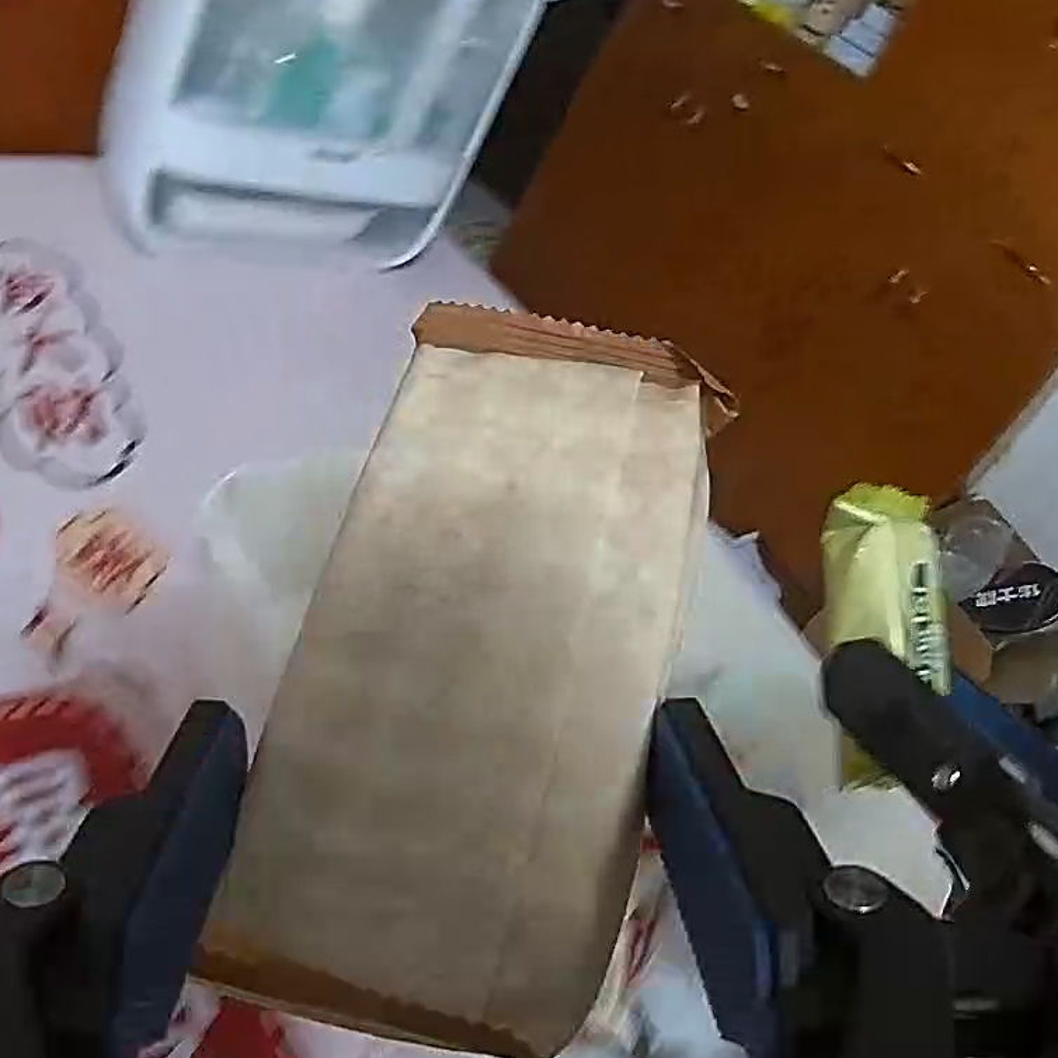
Pushing the brown paper snack packet to the white cabinet box near (327, 44) moves it, in depth from the camera, farther
Compared with the white cabinet box near (327, 44), the brown paper snack packet sits to the right in the photo.
In this shot, the vertical image direction of the brown paper snack packet with respect to the white cabinet box near (327, 44) is down.
